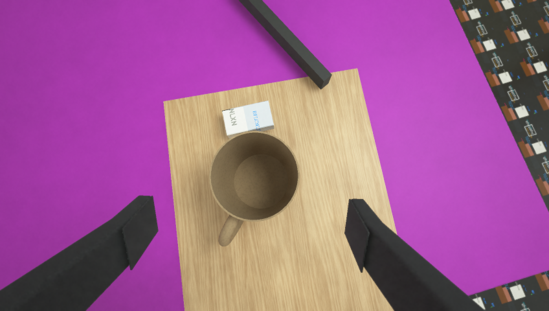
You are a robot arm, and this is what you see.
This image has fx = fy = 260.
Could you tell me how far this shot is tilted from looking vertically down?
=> 10 degrees
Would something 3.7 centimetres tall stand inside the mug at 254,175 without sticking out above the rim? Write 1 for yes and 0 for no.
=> 1
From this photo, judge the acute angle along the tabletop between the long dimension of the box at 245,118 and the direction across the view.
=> 12 degrees
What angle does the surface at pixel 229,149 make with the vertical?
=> 2 degrees
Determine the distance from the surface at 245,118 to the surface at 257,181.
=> 7.0 centimetres
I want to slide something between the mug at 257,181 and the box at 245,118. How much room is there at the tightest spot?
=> 2.1 centimetres
